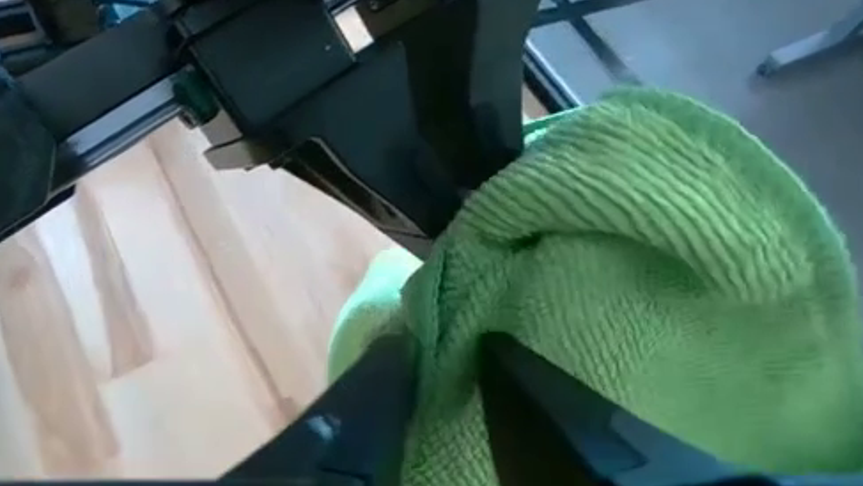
Input: For the gripper to line up with the towel at [449, 334], what vertical move in the gripper's own frame is needed?
Output: Moving 0.4 cm up aligns it.
Input: Estimate the distance between the camera and the towel at [449, 334].
Output: Approximately 11.1 cm.
